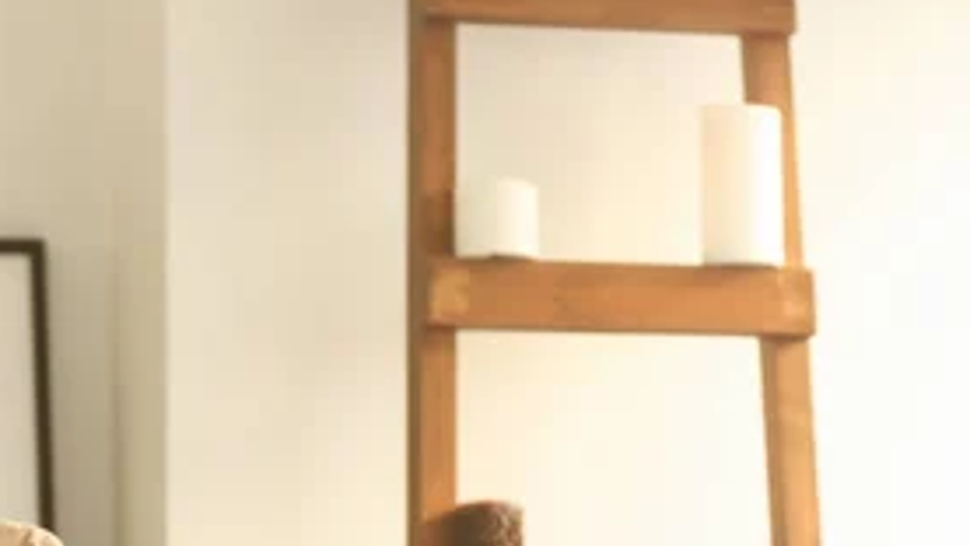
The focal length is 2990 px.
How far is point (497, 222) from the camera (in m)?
3.678
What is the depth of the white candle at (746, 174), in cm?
375.8
